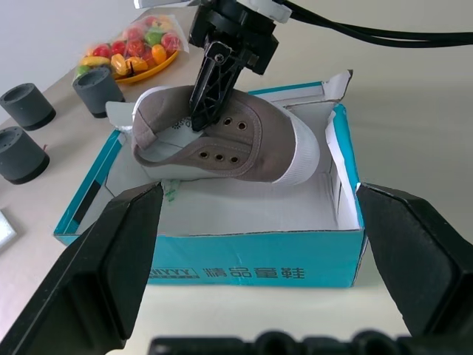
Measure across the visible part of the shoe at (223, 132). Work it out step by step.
Real size: about 14.6 cm
Endpoints: (134, 120), (317, 146)
Apparent size = sqrt((317 - 134)^2 + (146 - 120)^2) = 185 px
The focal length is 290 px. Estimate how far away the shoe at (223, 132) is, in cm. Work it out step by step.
Depth = focal length * real size / apparent size = 290 * 14.6 / 185 = 22.9 cm
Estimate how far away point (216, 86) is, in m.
0.208
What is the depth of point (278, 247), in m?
0.185
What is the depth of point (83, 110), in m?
0.516
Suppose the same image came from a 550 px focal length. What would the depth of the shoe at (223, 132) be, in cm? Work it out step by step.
Depth = focal length * real size / apparent size = 550 * 14.6 / 185 = 43.4 cm
